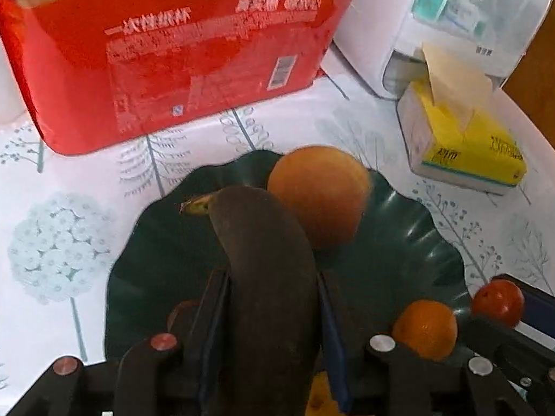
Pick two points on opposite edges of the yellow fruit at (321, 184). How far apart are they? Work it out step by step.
Physical size ≈ 6.2 cm
Opposite edges: (294, 150), (356, 229)
Apparent size = √((356 − 294)² + (229 − 150)²) = 100 px
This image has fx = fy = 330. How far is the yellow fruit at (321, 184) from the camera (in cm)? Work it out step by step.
Depth = focal length × physical size / apparent size = 330 × 6.2 / 100 = 20.5 cm
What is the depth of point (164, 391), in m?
0.065
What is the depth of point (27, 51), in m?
0.146
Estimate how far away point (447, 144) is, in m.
0.267
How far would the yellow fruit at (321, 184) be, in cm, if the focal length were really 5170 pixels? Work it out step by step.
Depth = focal length × physical size / apparent size = 5170 × 6.2 / 100 = 320.5 cm
